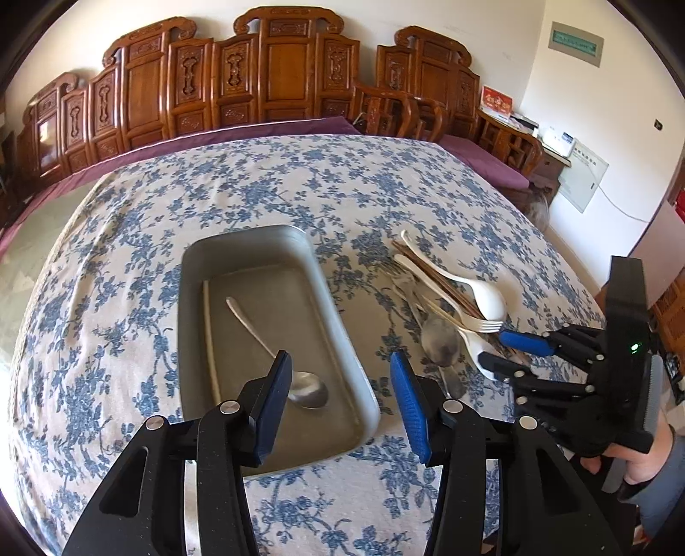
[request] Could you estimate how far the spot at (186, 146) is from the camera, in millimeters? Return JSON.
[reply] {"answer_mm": 791}
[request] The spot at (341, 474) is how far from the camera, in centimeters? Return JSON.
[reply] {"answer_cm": 16}
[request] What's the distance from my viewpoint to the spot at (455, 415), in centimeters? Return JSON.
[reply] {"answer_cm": 7}
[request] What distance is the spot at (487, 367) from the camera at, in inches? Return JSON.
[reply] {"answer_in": 8}
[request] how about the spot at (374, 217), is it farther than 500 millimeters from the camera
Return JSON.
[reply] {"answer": false}
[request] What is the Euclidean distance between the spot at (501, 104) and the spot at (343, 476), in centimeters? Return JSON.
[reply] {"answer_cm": 200}
